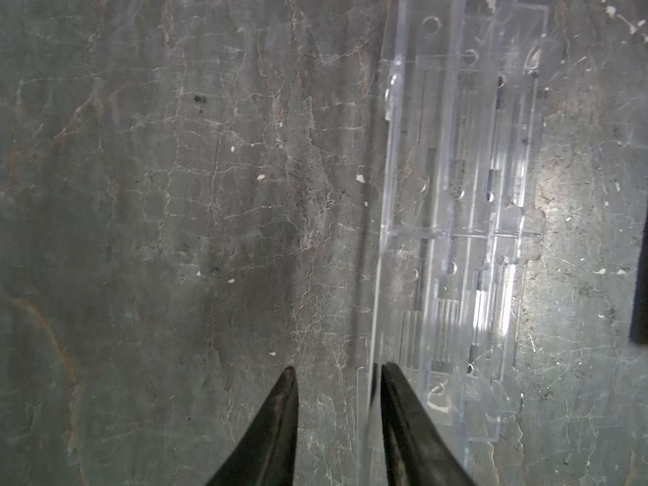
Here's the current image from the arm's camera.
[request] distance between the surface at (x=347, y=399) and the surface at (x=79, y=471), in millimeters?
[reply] 218
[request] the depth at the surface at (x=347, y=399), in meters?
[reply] 0.201
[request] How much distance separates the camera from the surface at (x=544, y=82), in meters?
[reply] 0.162
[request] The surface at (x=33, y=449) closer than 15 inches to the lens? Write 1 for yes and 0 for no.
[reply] 1
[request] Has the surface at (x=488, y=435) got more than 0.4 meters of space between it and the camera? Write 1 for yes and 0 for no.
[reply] 0
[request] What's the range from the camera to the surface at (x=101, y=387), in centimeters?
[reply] 22.4
